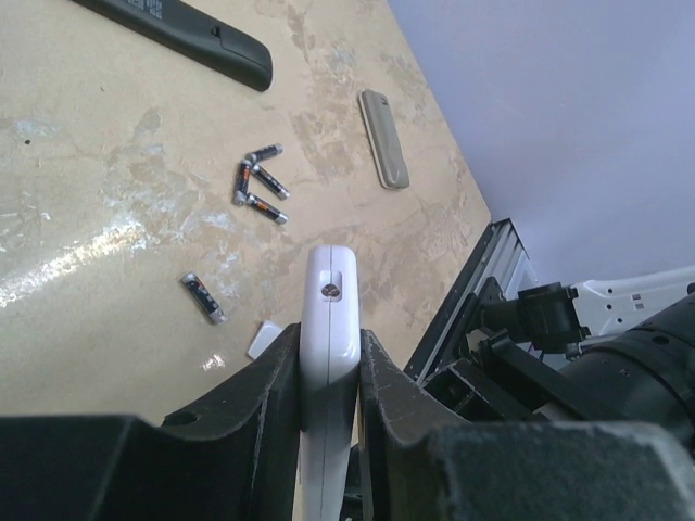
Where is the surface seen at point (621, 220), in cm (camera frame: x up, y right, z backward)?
(7.5, 46.6, -73.1)

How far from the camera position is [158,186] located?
311mm

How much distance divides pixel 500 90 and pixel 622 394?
0.67 m

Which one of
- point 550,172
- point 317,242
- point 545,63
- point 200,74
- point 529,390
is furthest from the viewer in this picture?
point 550,172

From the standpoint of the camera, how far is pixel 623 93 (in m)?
0.64

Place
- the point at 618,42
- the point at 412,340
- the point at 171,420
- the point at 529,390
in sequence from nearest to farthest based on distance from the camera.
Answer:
the point at 171,420 → the point at 529,390 → the point at 412,340 → the point at 618,42

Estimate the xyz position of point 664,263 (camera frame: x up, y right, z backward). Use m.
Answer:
(0.001, 0.540, -0.730)

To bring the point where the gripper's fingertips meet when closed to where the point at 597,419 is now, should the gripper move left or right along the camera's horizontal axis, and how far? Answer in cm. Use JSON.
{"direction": "right", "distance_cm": 9.2}

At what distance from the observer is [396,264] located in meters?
0.52

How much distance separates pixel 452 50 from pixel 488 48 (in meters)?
0.06

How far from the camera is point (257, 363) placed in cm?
10.5

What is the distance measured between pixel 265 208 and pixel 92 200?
13.6 cm

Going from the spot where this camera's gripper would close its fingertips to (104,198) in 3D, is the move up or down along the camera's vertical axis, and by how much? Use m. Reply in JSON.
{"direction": "up", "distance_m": 0.068}

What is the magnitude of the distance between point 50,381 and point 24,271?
0.209ft

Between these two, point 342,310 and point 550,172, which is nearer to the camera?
point 342,310

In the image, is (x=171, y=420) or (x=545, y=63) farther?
(x=545, y=63)

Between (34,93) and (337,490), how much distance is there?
0.29m

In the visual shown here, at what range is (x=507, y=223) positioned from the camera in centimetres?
82.9

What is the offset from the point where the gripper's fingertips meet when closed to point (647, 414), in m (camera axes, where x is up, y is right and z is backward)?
(-0.032, 0.118, -0.008)

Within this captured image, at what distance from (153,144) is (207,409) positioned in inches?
11.57

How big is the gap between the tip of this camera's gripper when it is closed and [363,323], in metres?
0.31

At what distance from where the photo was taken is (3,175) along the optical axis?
242 millimetres

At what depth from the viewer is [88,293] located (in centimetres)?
25.8

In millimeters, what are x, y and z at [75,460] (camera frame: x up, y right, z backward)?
(-15, -21, -31)

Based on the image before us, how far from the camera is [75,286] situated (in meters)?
0.25

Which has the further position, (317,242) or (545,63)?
(545,63)

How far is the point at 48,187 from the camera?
0.26m
